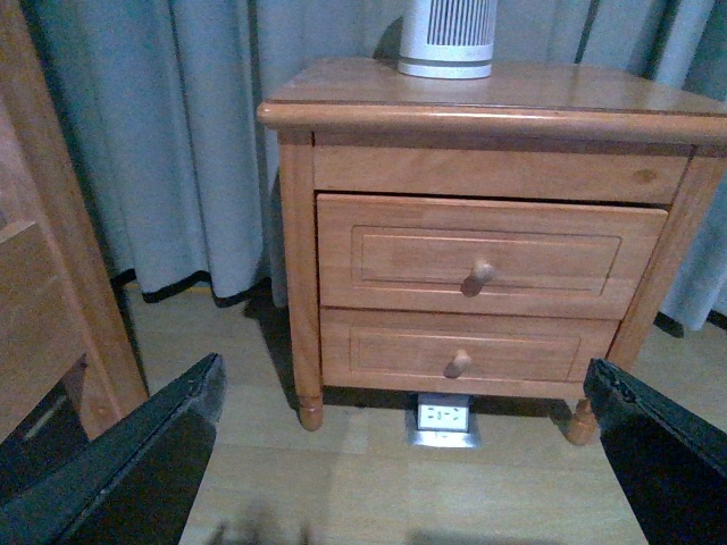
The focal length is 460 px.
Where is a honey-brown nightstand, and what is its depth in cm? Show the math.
Pixel: (298, 227)
Edges: (286, 249), (710, 198)
Span in pixels = sqrt((710 - 286)^2 + (249 - 198)^2) = 427 px
True span ≈ 41.8 cm
Distance = focal length * true span / span in pixels = 460 * 41.8 / 427 = 45.0 cm
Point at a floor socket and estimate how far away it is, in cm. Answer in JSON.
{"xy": [443, 419], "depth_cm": 69.9}
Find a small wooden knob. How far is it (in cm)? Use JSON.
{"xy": [479, 276], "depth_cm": 48.4}
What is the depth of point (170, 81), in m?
0.721
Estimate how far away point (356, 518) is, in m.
0.583
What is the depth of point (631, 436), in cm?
8.6
